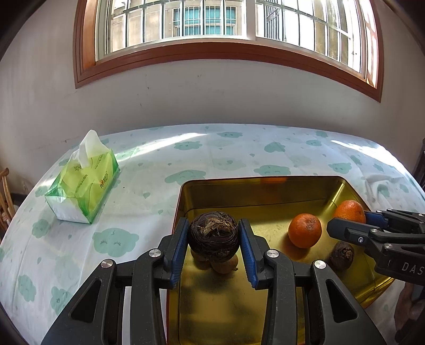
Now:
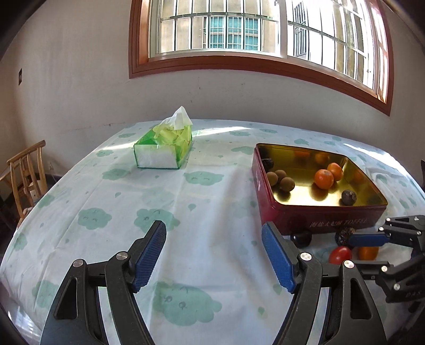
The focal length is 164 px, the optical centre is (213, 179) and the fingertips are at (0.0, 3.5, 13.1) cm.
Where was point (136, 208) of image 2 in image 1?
[51, 283]
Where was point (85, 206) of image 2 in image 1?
[21, 271]
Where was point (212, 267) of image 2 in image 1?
out of view
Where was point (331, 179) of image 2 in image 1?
[316, 233]
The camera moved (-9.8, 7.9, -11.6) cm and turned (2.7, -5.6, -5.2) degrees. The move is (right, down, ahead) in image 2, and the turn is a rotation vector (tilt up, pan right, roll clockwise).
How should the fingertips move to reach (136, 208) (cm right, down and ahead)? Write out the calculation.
Match in image 1: (51, 283)
Lens distortion: too large to triangulate
Estimated depth ≈ 22.4 cm
Right of the camera ≈ -11.6 cm
Down from the camera ≈ 4.3 cm
Offset = (right, down, depth) - fingertips = (-11.6, 4.3, 22.4) - (0.0, 3.5, 13.1) = (-11.6, 0.8, 9.3) cm
Would closing now pinch that exact spot? no
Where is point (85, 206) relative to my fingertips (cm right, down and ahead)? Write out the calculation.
Match in image 1: (21, 271)
Lens distortion: too large to triangulate
Estimated depth ≈ 21.5 cm
Right of the camera ≈ -21.9 cm
Down from the camera ≈ 4.6 cm
Offset = (right, down, depth) - fingertips = (-21.9, 4.6, 21.5) - (0.0, 3.5, 13.1) = (-21.9, 1.1, 8.4) cm
Would closing now pinch that exact spot? no
